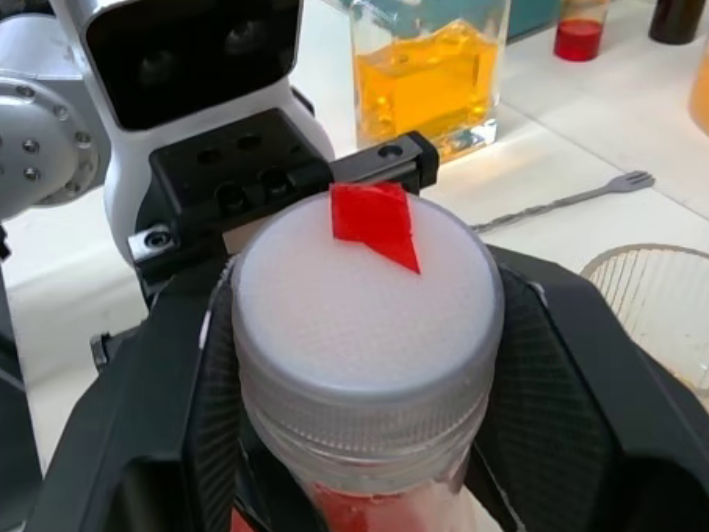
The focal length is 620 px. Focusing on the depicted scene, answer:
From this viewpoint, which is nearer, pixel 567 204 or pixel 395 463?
pixel 395 463

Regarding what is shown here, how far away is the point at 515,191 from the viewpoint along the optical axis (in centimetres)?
42.1

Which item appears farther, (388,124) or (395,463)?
(388,124)

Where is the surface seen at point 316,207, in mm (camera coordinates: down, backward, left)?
(-9, -94, 6)

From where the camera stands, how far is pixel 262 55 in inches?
5.02

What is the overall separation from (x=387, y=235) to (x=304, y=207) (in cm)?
1.7

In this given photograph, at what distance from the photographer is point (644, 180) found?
42.6 centimetres

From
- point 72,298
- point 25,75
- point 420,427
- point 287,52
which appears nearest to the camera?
point 420,427

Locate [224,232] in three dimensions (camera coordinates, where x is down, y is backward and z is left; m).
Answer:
(-0.007, -0.130, 0.028)

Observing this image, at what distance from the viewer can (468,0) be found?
1.268 ft

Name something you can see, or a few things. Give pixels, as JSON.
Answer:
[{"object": "glass", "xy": [689, 326]}]

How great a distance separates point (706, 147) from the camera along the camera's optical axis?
0.455 metres

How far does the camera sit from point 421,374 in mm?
75

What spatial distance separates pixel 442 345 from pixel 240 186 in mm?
72

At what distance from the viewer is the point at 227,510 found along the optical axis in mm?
75

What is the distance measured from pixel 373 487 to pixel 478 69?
374 mm

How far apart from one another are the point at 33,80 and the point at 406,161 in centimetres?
13.0

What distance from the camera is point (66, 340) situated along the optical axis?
1.084ft
